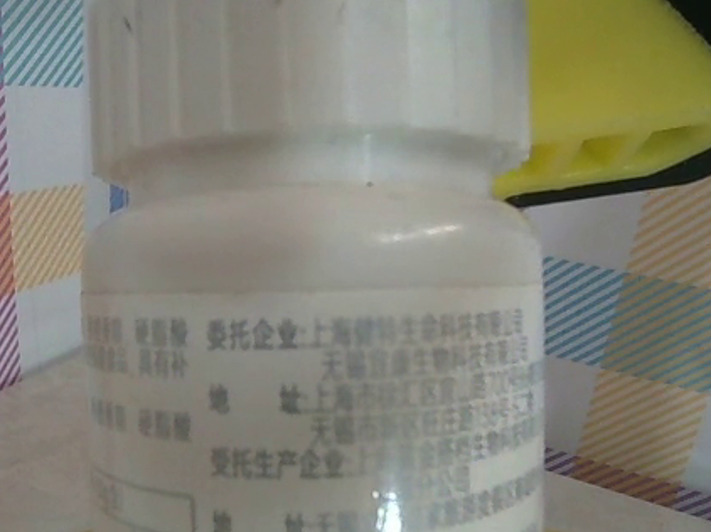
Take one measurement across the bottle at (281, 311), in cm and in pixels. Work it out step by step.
True size ≈ 4.6 cm
Edges: (83, 311), (541, 311)
Apparent size = 541 - 83 = 458 px
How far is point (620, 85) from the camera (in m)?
0.091
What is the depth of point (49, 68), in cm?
56.9
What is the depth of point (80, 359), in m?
0.650
